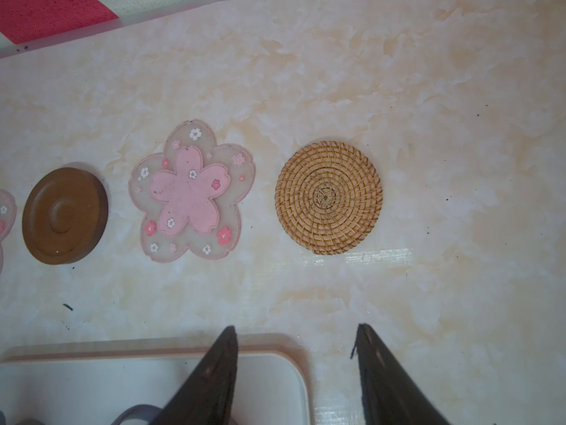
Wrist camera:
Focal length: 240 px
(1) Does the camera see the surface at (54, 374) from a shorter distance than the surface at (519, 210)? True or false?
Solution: False.
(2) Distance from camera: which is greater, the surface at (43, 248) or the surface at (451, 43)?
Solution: The surface at (43, 248).
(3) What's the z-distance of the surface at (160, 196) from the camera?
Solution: Around 28.4 centimetres.
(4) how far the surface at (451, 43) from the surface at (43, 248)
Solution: Around 50.8 centimetres.
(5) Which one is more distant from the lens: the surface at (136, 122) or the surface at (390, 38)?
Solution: The surface at (136, 122).
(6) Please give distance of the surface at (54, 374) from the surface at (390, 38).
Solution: Around 50.7 centimetres.
